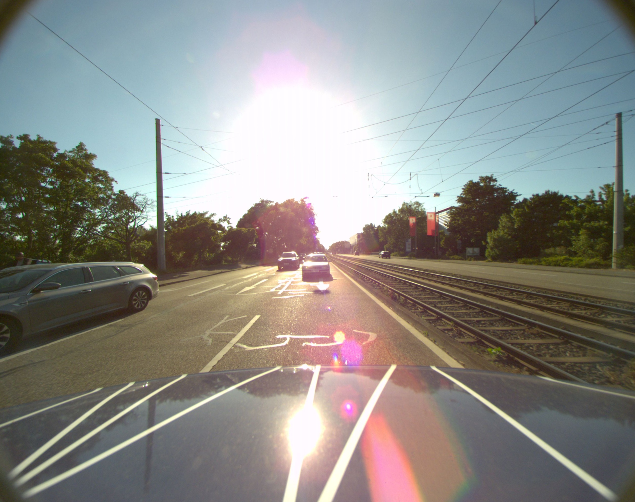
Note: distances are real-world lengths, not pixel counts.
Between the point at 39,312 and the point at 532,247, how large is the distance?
41.3 metres

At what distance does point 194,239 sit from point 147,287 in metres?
17.8

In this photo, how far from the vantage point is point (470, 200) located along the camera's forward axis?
38763 millimetres

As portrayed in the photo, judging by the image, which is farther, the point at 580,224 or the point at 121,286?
the point at 580,224

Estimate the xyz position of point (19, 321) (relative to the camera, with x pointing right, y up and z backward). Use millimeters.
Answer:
(-5126, -1171, -3816)

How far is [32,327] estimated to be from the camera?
13.3 ft

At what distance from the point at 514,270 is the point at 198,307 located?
22.5 meters

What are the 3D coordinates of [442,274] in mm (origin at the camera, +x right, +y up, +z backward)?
(8203, -1403, -14816)

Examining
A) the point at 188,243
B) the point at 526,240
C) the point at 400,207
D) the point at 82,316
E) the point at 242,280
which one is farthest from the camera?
the point at 400,207

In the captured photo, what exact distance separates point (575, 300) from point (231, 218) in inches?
1222

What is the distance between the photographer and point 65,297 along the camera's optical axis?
15.0ft

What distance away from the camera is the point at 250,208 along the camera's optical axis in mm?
72308

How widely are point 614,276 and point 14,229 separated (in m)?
37.0

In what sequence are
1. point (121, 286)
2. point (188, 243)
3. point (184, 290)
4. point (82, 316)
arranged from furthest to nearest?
point (188, 243)
point (184, 290)
point (121, 286)
point (82, 316)

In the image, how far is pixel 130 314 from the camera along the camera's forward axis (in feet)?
20.0

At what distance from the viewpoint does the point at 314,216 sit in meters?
68.0

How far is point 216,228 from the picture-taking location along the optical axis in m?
22.4

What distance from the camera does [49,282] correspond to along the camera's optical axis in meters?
5.37

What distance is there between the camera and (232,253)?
101 feet

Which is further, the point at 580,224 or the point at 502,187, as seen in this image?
the point at 502,187

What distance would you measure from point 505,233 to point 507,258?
4443 mm

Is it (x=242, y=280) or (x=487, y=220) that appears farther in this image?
(x=487, y=220)

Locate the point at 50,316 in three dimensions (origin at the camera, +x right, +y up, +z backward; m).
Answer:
(-5.14, -1.20, -4.28)
